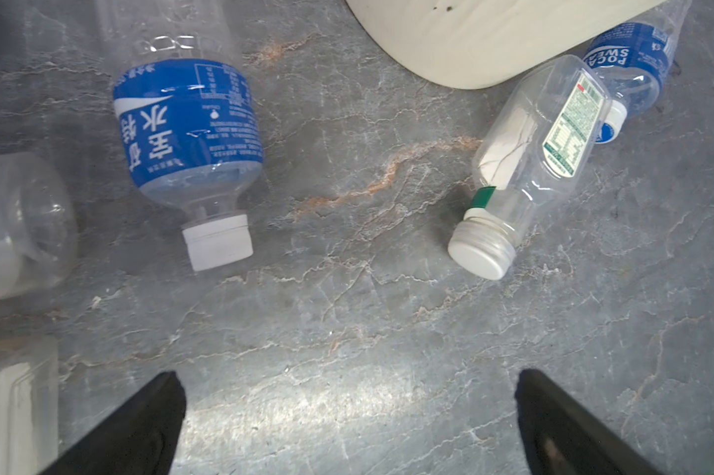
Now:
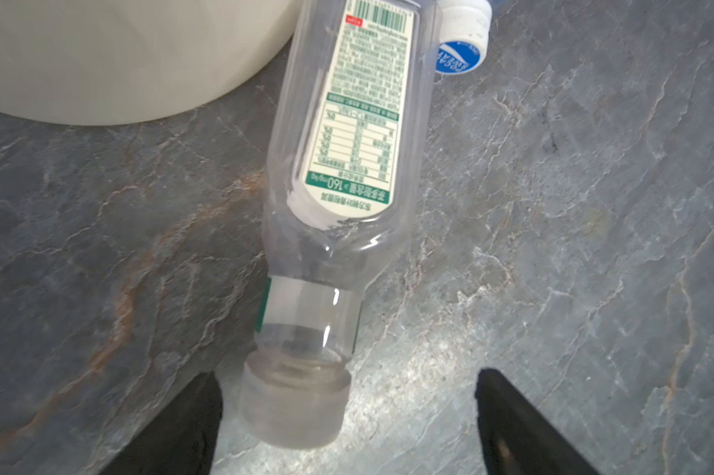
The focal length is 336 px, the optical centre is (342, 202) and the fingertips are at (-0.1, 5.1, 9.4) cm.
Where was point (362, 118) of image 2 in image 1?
[572, 131]
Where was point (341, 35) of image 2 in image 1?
[574, 91]
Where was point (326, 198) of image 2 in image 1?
[549, 157]
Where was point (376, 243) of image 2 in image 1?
[558, 192]
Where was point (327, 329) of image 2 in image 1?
[520, 222]
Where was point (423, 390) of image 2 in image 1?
[511, 306]
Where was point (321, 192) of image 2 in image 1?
[548, 153]
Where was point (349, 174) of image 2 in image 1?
[561, 153]
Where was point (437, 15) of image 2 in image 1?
[610, 105]
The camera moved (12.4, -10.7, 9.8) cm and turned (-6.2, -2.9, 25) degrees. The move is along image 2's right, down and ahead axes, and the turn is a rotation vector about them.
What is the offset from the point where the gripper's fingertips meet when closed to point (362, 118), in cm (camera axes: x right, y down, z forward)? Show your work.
Same point in image 1: (572, 131)
Lens distortion: small
Corrected for the turn = (572, 131) rotated by (6.2, 2.9, -25) degrees = (544, -13)
Shift in x = 544 - 362 = 182 px
Pixels from centre = 544 - 342 = 202 px
Depth = (focal length * move right - pixels from centre * move ahead) / shift = (336 * 12.4 - 202 * 9.8) / 182 = (4166.4 - 1979.6) / 182 = 2186.8 / 182 = 12.0 cm
Right of the camera ≈ 0.7 cm
Down from the camera ≈ -2.8 cm
From the fingertips = (right, down, depth) - fingertips = (0.7, -2.8, 12.0) - (-0.1, 5.1, 9.4) = (0.8, -7.9, 2.6) cm
Would the fingertips close on that exact spot? no
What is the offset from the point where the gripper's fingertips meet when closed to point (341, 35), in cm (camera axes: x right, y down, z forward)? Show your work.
Same point in image 1: (574, 91)
Lens distortion: small
Corrected for the turn = (574, 91) rotated by (6.2, 2.9, -25) degrees = (530, -57)
Shift in x = 530 - 341 = 189 px
Pixels from centre = 530 - 342 = 188 px
Depth = (focal length * move right - pixels from centre * move ahead) / shift = (336 * 12.4 - 188 * 9.8) / 189 = (4166.4 - 1842.4) / 189 = 2324 / 189 = 12.3 cm
Right of the camera ≈ 0.0 cm
Down from the camera ≈ -5.7 cm
From the fingertips = (right, down, depth) - fingertips = (0.0, -5.7, 12.3) - (-0.1, 5.1, 9.4) = (0.1, -10.8, 2.9) cm
Would the fingertips close on that exact spot? no
